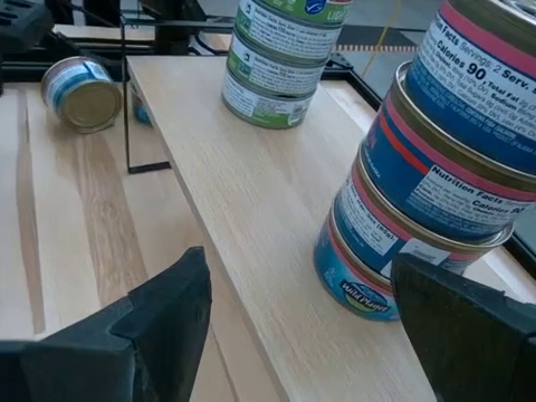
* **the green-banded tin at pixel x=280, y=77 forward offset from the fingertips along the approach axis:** 21.1 cm.
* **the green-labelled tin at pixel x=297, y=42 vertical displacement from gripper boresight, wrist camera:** Up by 7.3 cm.
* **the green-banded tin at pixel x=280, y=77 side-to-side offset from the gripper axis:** Left by 0.4 cm.
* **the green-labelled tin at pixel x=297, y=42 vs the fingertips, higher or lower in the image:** Higher.
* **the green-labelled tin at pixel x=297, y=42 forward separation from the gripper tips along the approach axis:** 19.8 cm.
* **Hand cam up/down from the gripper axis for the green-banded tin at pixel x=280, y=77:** Up.
